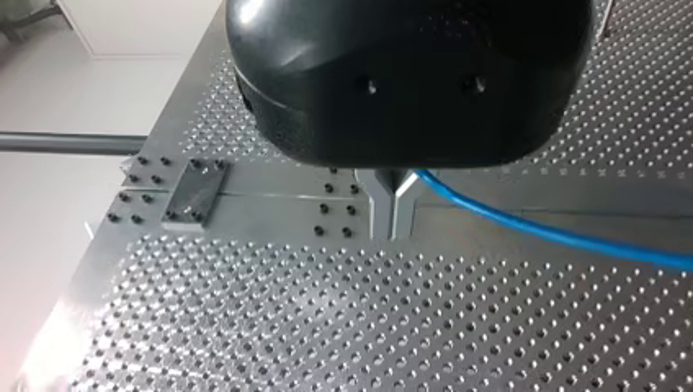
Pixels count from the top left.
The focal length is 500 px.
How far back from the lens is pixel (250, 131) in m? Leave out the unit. 0.638
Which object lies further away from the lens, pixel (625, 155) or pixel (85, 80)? pixel (85, 80)
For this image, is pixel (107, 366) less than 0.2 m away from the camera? no
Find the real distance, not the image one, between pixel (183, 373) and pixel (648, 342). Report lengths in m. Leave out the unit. 0.405
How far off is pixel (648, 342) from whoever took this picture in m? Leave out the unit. 0.423
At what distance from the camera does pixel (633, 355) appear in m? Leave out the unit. 0.418
